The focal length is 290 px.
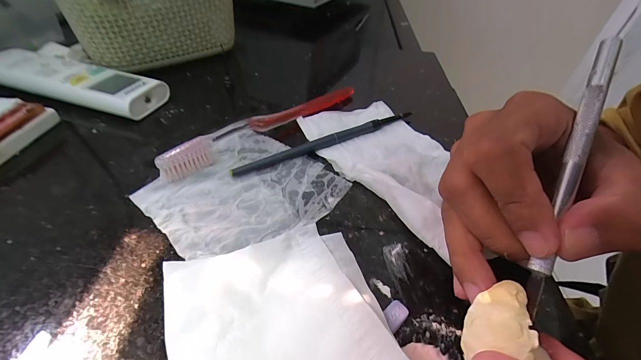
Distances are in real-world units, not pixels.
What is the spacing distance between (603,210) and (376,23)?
2.936 ft

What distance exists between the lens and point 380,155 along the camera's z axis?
21.9 centimetres

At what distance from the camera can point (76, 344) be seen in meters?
0.123

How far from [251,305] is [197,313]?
0.075 ft

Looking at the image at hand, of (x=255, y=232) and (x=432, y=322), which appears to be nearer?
(x=432, y=322)

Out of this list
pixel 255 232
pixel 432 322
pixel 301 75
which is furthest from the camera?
pixel 301 75

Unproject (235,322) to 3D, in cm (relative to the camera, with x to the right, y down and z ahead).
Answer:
(-3.7, 6.3, 12.6)

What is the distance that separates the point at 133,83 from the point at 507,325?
30.7cm

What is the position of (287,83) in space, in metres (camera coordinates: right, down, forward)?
(-0.086, -0.251, 0.751)

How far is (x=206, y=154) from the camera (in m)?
0.199

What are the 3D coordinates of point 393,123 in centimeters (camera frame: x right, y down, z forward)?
(6.5, -5.0, 25.2)

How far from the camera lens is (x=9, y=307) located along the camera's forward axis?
0.435ft

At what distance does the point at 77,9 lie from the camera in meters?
0.248

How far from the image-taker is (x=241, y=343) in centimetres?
12.1

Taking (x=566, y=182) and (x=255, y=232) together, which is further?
(x=255, y=232)

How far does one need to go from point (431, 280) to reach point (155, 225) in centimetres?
15.9

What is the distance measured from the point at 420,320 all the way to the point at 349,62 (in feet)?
2.531

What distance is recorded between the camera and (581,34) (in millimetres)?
955

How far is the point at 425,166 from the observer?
0.211m

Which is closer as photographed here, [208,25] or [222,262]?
[222,262]

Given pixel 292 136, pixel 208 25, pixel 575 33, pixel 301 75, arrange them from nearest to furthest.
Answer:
1. pixel 292 136
2. pixel 208 25
3. pixel 301 75
4. pixel 575 33

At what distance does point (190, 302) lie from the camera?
12.8 cm

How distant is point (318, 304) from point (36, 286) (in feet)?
0.453
